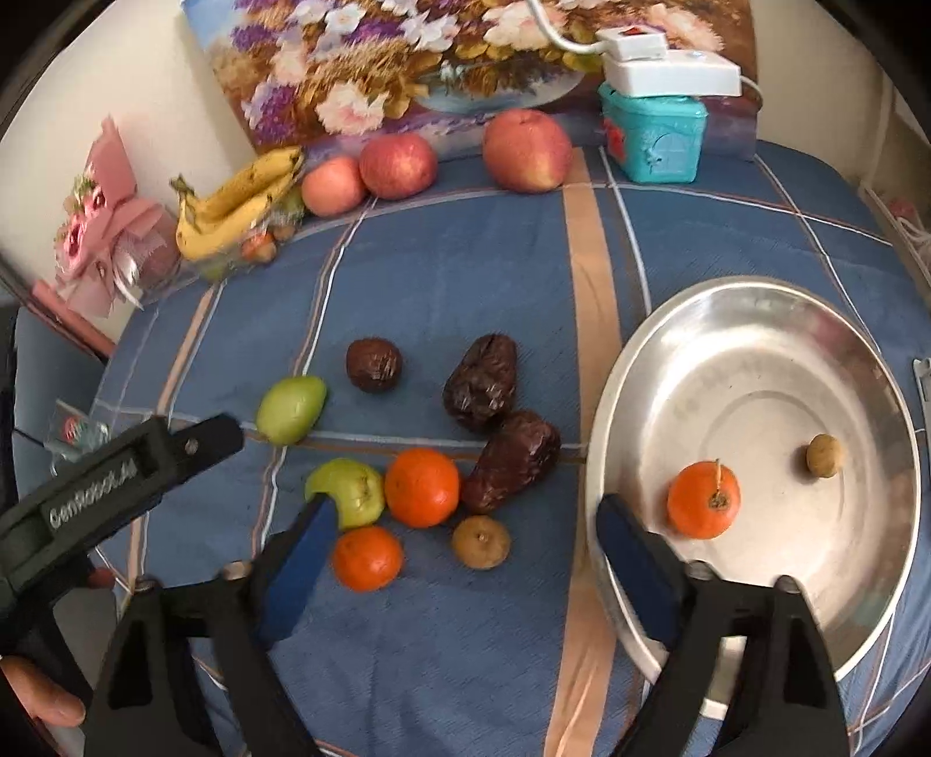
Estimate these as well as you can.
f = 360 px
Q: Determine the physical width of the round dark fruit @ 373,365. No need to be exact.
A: In reality, the round dark fruit @ 373,365 is 34 millimeters wide.
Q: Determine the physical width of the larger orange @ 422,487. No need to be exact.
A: In reality, the larger orange @ 422,487 is 37 millimeters wide.
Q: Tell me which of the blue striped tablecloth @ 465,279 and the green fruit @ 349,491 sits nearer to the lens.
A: Between the blue striped tablecloth @ 465,279 and the green fruit @ 349,491, the one more in the foreground is the green fruit.
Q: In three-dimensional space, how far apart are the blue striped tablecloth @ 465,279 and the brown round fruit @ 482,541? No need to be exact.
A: Measured point to point, the blue striped tablecloth @ 465,279 and the brown round fruit @ 482,541 are 165 millimeters apart.
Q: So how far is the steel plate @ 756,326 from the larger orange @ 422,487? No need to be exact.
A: Between the steel plate @ 756,326 and the larger orange @ 422,487, the distance is 207 millimeters.
